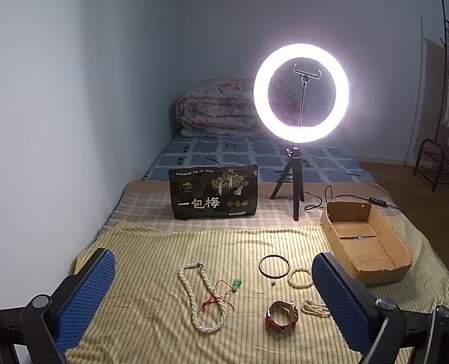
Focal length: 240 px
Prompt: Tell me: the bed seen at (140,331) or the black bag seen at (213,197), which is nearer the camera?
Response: the bed

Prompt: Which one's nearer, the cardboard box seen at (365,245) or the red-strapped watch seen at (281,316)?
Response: the red-strapped watch

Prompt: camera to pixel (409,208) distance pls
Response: about 51.1 inches

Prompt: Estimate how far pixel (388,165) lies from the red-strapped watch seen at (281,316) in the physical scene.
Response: about 86.4 inches

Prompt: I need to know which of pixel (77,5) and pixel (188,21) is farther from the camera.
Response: pixel (188,21)

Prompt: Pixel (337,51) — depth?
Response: about 61.1 inches

